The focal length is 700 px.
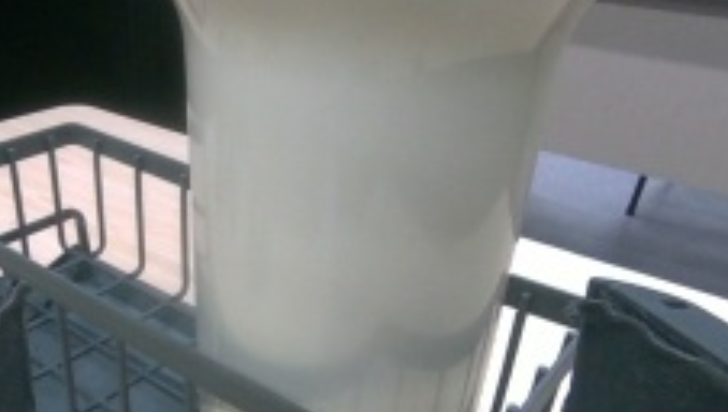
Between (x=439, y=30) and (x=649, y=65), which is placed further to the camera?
(x=649, y=65)

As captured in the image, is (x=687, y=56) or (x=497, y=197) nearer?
(x=497, y=197)

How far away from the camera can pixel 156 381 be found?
25.9cm

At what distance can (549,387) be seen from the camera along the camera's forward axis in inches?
6.82

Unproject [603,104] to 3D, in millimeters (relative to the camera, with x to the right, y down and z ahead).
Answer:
(462, -196, 1515)

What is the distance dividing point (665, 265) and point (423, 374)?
6.631 ft

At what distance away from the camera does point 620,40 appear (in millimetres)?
1461

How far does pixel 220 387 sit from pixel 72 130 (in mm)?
182

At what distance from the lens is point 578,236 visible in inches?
83.87

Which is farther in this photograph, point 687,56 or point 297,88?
point 687,56

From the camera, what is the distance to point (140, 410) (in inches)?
9.79

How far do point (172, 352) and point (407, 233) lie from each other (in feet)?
0.226

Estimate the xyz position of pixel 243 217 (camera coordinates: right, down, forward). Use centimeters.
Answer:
(-2.6, 0.2, 14.8)

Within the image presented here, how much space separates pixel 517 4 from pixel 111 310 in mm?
121

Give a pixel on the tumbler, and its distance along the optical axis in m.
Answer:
[375,181], 0.136 m

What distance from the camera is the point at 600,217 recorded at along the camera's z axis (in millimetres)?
2275

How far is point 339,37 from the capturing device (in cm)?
12.4

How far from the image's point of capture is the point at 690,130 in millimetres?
1483
